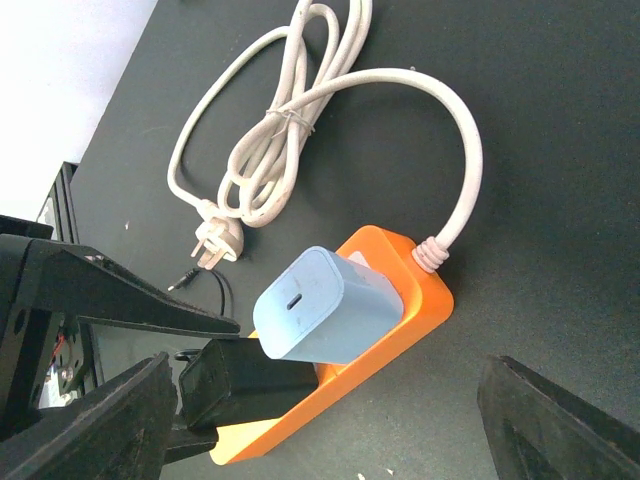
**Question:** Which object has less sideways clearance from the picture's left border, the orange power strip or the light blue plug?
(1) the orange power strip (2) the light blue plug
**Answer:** (2) the light blue plug

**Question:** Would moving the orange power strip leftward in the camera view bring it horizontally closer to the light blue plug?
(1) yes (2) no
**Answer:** (1) yes

